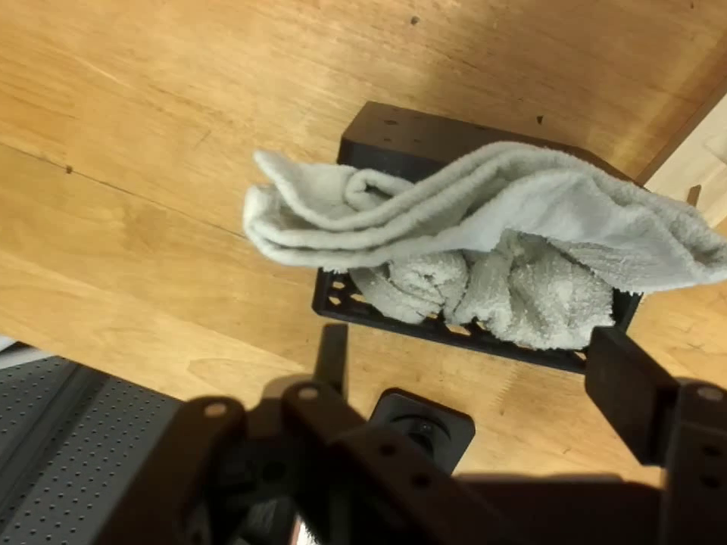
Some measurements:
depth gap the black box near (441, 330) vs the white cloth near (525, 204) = 2.6 inches.
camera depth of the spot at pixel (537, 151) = 7.3 inches.
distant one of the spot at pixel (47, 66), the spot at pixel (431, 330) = The spot at pixel (47, 66).
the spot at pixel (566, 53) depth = 12.5 inches.
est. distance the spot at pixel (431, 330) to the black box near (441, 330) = 0.2 inches.
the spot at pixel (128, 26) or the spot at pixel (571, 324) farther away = The spot at pixel (128, 26).
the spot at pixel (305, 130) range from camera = 13.7 inches.
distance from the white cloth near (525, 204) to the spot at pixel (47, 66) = 12.4 inches.
